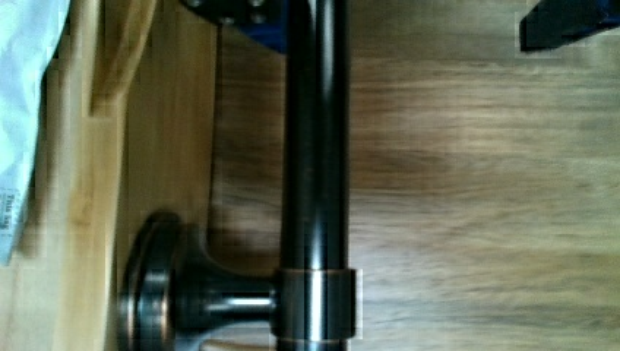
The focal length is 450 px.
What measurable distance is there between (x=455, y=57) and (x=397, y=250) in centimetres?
9.6

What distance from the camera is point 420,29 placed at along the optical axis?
0.220 meters

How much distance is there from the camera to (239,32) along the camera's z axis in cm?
22.0

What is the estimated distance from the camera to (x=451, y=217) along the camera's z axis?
8.10 inches

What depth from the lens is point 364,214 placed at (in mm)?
206

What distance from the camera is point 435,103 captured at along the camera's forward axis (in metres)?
0.214

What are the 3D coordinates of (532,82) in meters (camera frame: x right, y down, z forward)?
(0.103, -0.042, 0.216)

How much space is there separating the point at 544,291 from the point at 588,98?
93 mm

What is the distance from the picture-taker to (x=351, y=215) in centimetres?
20.6

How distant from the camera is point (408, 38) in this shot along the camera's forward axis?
0.219 metres

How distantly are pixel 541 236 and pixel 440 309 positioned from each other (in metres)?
0.057

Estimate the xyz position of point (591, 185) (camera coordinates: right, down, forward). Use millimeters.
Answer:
(127, 7, 209)

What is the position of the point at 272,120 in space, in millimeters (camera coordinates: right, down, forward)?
(-21, -24, 213)

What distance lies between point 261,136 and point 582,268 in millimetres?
158

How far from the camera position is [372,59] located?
217mm

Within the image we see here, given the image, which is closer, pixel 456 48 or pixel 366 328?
pixel 366 328

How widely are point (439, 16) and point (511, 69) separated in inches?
1.68

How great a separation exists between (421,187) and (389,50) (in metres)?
0.068

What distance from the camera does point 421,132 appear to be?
0.695 feet
